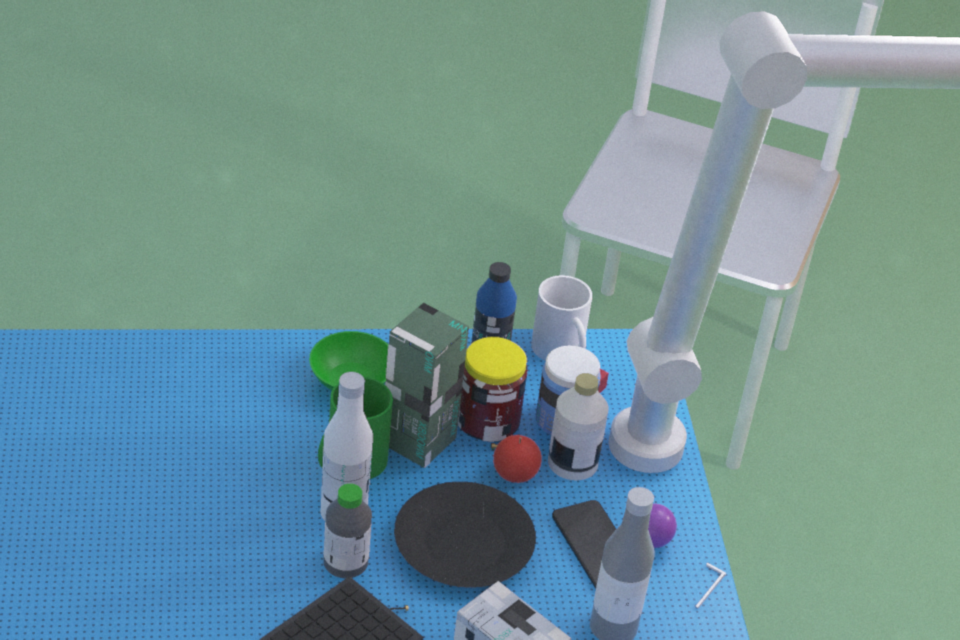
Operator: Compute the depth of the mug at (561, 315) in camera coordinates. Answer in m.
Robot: 2.61 metres
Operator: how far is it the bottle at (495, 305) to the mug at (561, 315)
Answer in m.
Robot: 0.10 metres
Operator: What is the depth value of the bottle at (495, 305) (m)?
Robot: 2.57 metres
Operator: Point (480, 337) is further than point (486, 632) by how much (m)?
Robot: 0.42 metres
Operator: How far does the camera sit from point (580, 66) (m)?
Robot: 4.60 metres
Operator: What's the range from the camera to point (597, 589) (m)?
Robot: 2.27 metres
